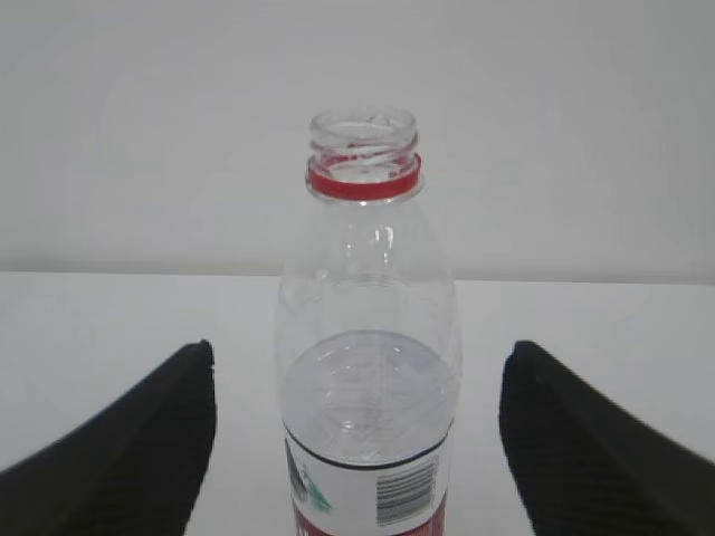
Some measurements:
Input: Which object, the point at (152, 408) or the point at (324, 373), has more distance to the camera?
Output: The farther one is the point at (324, 373).
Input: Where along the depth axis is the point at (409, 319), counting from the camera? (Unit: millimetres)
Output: About 426mm.
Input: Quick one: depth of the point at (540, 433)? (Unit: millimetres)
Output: 98mm.
